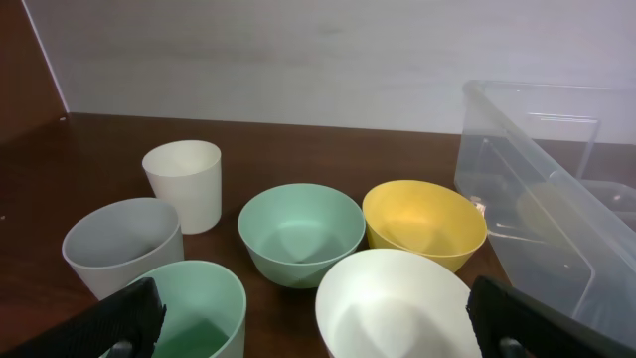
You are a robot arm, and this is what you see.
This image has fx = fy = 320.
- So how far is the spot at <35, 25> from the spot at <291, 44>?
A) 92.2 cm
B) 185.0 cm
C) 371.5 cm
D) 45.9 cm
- D) 45.9 cm
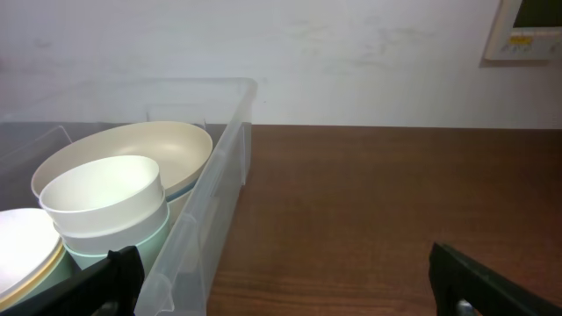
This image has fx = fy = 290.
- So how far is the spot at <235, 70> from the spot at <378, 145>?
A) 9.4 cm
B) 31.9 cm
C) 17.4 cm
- B) 31.9 cm
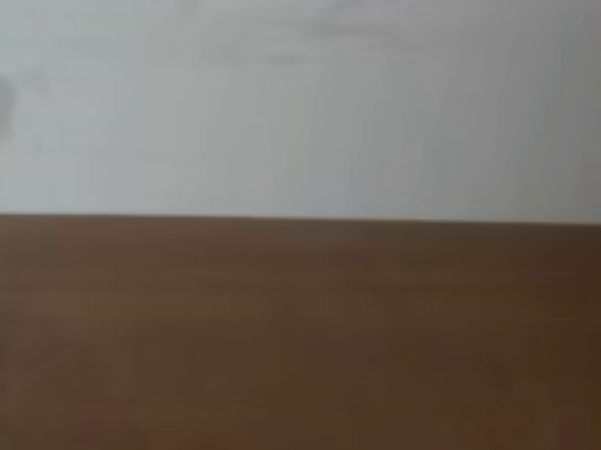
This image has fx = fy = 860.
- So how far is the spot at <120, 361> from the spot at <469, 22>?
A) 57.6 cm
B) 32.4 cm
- B) 32.4 cm
